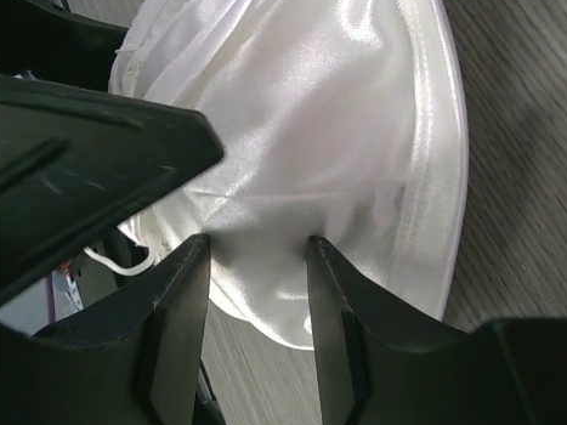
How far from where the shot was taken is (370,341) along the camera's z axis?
0.068 meters

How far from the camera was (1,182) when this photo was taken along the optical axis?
0.107 m

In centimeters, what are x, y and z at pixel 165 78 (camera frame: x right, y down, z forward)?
(-3.5, -4.0, 13.9)

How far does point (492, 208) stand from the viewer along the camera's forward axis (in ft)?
0.463

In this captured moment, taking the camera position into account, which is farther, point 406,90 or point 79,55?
point 79,55

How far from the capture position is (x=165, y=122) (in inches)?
4.23

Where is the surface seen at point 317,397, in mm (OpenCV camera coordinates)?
(14, 78, 206)

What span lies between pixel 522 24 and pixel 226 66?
82 mm

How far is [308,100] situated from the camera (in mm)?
135

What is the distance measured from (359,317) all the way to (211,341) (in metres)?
0.192

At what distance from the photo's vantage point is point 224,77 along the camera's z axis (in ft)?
0.450

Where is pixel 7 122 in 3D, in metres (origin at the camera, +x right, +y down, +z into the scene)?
(-0.061, -0.020, 0.101)

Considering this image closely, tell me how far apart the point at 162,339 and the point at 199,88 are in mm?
82

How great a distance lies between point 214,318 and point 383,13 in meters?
0.179

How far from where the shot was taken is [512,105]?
0.132 m

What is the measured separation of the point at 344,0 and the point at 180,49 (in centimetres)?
5.1

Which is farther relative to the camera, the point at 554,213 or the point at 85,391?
the point at 554,213

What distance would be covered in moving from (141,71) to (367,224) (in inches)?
3.46

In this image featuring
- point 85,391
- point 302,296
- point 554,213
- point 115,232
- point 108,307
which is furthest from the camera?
point 115,232

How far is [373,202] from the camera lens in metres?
0.144

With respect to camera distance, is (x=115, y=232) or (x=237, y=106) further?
(x=115, y=232)

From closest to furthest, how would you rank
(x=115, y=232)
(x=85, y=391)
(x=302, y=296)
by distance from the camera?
(x=85, y=391) → (x=302, y=296) → (x=115, y=232)

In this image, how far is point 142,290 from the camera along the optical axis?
9.5 centimetres
